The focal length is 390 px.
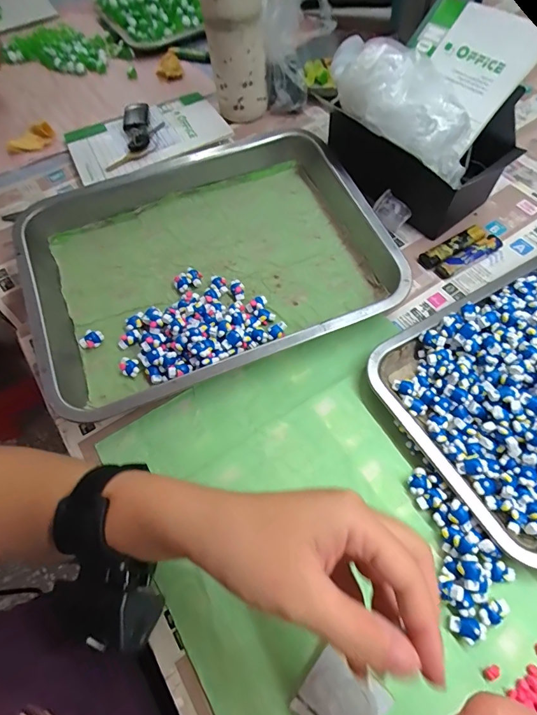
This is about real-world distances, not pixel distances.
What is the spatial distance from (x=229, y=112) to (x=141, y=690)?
0.621 metres

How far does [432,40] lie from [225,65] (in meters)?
0.236

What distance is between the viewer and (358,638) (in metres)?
0.164

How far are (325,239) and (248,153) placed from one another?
0.140 meters

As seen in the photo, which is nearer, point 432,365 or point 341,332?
point 432,365

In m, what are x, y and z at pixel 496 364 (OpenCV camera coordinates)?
(0.197, 0.006, 0.335)

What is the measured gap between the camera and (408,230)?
45.8cm

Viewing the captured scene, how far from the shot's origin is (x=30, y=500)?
0.248 metres

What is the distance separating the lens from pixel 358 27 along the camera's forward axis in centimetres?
57.5

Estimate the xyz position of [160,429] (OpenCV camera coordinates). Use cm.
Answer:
(-9.8, 6.6, 35.4)

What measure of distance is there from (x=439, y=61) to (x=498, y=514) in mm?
467

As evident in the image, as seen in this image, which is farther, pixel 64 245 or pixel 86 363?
pixel 64 245

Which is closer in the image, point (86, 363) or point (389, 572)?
point (389, 572)

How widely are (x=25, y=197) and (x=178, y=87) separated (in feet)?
0.968

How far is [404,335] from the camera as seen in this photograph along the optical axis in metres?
0.364

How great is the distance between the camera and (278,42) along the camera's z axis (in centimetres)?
46.6

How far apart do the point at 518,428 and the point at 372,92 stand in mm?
339

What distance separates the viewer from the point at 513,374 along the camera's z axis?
322 mm

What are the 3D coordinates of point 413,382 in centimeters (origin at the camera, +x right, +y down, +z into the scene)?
(13.0, 2.3, 34.9)

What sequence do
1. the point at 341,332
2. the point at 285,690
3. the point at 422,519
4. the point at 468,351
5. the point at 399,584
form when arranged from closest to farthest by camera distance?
the point at 399,584 < the point at 285,690 < the point at 422,519 < the point at 468,351 < the point at 341,332

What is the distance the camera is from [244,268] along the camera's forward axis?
1.431 feet

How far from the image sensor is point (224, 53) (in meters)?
0.452

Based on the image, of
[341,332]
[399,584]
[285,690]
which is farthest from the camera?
[341,332]
